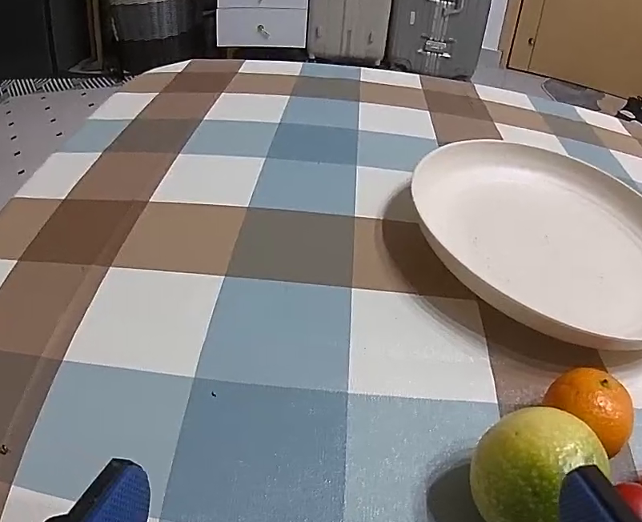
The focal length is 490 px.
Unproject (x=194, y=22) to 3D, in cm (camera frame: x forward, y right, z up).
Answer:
(187.2, -54.0, 101.9)

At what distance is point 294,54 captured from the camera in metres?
1.88

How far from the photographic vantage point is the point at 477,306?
267mm

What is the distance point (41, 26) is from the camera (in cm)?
172.3

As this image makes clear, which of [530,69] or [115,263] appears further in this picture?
[530,69]

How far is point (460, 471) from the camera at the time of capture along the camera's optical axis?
186 millimetres

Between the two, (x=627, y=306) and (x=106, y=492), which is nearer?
(x=106, y=492)

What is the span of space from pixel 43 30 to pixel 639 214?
2262 millimetres

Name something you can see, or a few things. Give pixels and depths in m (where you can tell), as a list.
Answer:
- checked tablecloth [239,334]: 0.237 m
- orange mandarin [591,410]
- green guava [531,474]: 0.140 m
- cream plate [559,246]: 0.314 m

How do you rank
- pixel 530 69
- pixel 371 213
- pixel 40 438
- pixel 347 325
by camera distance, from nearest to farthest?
pixel 40 438, pixel 347 325, pixel 371 213, pixel 530 69

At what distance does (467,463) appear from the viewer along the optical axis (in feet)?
0.62

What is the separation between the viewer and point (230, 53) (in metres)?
1.92

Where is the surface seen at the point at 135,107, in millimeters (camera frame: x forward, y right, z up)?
(458, -187, 158)

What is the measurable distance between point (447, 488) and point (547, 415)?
54 mm

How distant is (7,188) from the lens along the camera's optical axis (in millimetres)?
1268

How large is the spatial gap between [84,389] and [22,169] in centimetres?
147.2

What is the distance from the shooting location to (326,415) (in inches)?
8.02

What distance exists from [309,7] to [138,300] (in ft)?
5.88
